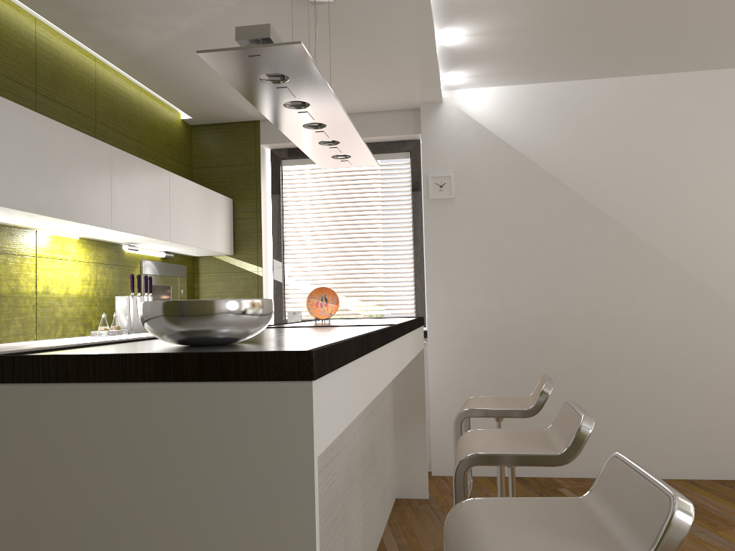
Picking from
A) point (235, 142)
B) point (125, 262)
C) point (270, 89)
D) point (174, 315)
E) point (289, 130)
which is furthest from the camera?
point (235, 142)

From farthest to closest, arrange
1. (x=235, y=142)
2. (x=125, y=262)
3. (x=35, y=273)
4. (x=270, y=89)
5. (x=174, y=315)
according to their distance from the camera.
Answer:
(x=235, y=142)
(x=125, y=262)
(x=35, y=273)
(x=270, y=89)
(x=174, y=315)

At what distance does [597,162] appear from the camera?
4.42 metres

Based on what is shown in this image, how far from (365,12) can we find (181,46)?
108cm

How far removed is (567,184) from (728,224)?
1084 mm

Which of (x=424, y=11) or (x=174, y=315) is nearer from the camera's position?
(x=174, y=315)

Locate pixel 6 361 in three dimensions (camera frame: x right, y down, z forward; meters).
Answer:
(-0.70, 0.17, 1.23)

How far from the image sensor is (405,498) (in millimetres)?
3986

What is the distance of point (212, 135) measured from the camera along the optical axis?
196 inches

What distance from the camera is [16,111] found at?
2552 millimetres

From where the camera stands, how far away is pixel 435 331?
4539mm

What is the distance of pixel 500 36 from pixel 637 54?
0.98m

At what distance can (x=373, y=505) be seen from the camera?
10.2 ft

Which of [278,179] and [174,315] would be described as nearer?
[174,315]

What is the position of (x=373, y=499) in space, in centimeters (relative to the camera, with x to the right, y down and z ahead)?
(3, 109, 311)

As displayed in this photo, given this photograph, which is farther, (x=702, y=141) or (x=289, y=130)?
(x=702, y=141)

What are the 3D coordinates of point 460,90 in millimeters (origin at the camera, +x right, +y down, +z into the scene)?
(670, -1332, 4588)

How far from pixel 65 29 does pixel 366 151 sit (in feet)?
5.48

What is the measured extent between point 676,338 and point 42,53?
418 cm

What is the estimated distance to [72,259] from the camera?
11.3ft

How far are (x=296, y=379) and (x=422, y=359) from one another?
293 centimetres

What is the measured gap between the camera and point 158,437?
118cm

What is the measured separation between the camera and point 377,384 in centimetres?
193
